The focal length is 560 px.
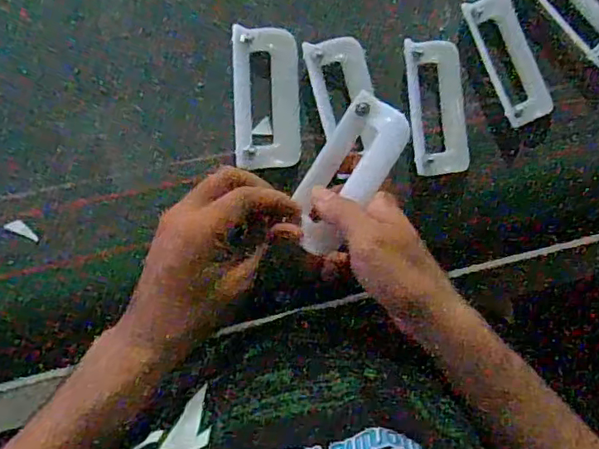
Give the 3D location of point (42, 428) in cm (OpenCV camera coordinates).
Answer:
(-16.1, 13.0, 39.1)

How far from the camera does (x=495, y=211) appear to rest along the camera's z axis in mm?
508

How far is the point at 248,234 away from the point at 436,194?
7.42 inches

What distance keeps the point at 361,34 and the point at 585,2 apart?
0.218m

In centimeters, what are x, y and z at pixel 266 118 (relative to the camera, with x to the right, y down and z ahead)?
(-2.7, -9.4, 50.7)

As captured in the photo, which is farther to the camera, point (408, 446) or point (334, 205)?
point (334, 205)

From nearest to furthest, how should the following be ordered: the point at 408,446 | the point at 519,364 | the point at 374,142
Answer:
the point at 408,446 < the point at 519,364 < the point at 374,142

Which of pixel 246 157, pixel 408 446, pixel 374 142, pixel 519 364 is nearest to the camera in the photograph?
pixel 408 446

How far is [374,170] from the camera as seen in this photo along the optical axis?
0.412 metres

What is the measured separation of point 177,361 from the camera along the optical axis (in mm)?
387

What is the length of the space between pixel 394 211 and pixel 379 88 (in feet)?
0.524

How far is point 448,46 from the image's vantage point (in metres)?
0.503

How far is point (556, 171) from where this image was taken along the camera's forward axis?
0.508 m

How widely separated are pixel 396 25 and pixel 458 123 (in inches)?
4.20

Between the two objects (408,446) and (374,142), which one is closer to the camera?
(408,446)

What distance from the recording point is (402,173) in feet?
1.604

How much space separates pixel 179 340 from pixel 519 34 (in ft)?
1.293

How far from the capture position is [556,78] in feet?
1.642

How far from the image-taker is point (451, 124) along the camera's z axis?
504 millimetres

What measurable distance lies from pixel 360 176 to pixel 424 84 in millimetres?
146

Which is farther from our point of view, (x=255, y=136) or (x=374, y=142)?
(x=255, y=136)

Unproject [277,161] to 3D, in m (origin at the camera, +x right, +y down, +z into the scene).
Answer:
(-0.017, -0.056, 0.503)

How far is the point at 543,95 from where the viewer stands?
0.496 metres
